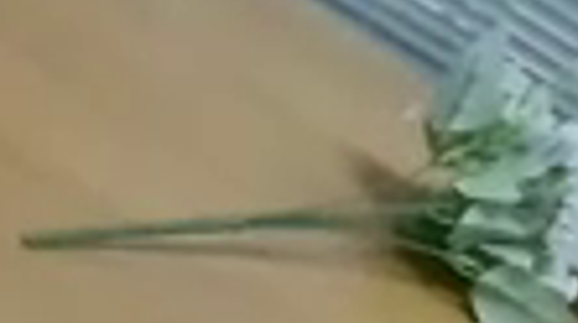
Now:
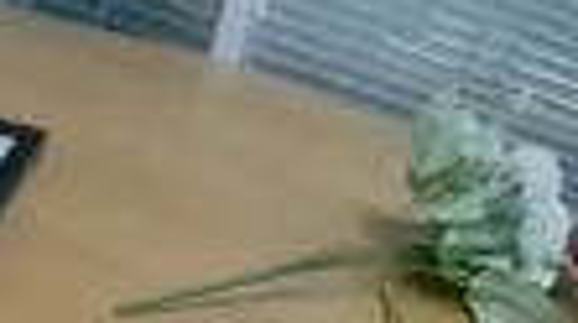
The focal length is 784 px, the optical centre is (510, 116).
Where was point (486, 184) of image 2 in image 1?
[524, 159]
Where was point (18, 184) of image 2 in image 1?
out of view
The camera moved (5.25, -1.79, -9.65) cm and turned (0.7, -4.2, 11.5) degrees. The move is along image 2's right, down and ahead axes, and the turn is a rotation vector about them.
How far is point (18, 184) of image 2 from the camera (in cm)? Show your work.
Same point in image 1: out of view, so can't triangulate
Estimated depth ≈ 43.4 cm
